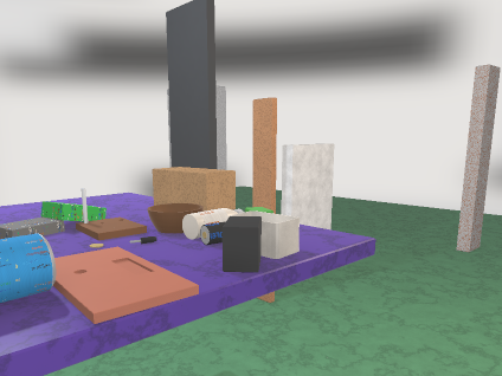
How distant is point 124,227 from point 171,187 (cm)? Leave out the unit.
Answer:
19.6
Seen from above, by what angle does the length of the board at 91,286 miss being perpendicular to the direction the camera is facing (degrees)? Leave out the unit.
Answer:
48
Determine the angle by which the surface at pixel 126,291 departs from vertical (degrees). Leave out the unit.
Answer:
90
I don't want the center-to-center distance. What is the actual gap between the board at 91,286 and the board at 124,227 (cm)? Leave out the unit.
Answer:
9.6
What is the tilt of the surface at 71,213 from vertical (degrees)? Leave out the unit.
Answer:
0
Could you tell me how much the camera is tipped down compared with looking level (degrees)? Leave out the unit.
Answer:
7
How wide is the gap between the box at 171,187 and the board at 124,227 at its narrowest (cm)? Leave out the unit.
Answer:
12.3
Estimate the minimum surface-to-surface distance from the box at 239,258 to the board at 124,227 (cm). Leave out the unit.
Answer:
21.4
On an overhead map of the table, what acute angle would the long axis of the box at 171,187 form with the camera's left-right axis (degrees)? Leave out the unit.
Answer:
44
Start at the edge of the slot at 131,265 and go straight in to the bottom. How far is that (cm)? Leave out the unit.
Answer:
0.4
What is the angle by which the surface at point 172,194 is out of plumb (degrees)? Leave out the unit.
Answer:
0
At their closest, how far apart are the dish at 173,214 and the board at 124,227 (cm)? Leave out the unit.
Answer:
1.2
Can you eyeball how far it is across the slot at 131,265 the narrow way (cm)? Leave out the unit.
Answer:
2.4
